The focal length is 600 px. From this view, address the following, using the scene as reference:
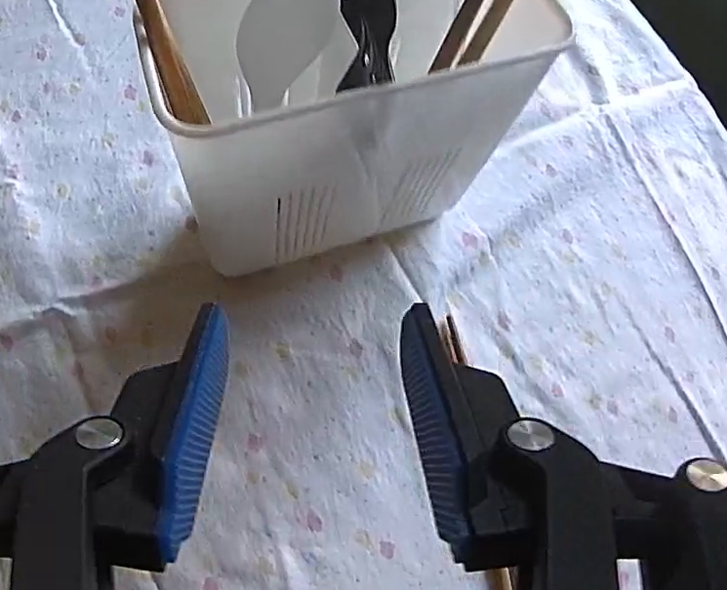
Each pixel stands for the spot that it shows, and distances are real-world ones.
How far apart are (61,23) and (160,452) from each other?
14.34 inches

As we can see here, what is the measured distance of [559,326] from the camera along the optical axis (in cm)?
32.5

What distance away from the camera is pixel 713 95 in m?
0.655

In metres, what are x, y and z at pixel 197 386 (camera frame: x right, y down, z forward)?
(-0.028, 0.017, 0.101)

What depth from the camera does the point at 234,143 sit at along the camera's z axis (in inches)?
6.50

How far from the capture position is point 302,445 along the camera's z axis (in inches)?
11.33

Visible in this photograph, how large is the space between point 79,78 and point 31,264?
0.409 ft

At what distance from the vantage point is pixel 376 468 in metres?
0.290

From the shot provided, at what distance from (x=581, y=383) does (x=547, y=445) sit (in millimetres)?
257

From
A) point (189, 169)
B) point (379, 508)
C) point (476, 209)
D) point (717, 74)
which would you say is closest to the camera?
point (189, 169)

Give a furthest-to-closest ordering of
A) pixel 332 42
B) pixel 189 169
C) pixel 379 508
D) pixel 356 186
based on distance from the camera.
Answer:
pixel 379 508 > pixel 356 186 > pixel 332 42 > pixel 189 169

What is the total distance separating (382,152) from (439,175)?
5.5 centimetres

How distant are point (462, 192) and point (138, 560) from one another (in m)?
0.256

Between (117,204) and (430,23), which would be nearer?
(430,23)

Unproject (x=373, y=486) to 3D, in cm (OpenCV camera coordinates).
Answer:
(0.6, 9.5, 28.7)

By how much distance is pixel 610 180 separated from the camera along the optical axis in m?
0.357

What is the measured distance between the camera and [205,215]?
0.715 ft

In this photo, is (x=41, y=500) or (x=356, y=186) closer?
(x=41, y=500)

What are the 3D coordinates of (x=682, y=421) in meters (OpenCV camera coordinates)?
(0.189, 0.083, 0.319)

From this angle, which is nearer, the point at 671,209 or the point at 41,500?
the point at 41,500

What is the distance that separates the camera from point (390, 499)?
0.942ft

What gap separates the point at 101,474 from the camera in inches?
3.00
